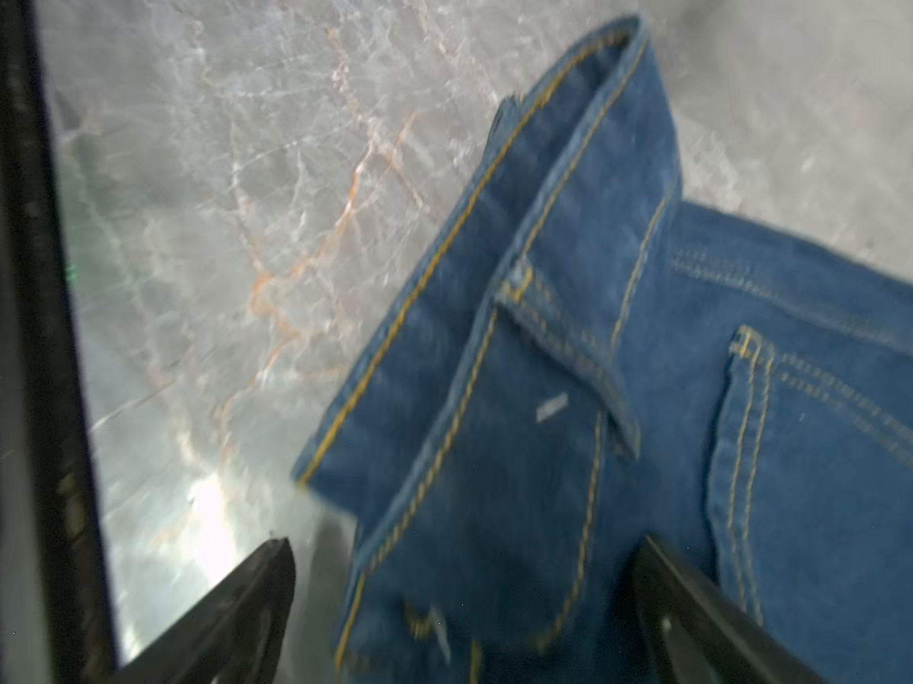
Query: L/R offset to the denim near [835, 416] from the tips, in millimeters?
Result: 146 to the right
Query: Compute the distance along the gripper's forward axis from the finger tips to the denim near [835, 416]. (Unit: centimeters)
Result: 6.1
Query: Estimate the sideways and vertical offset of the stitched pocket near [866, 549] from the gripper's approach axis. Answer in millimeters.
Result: 141 to the right, 34 down
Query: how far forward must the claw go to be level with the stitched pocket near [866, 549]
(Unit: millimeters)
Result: 28
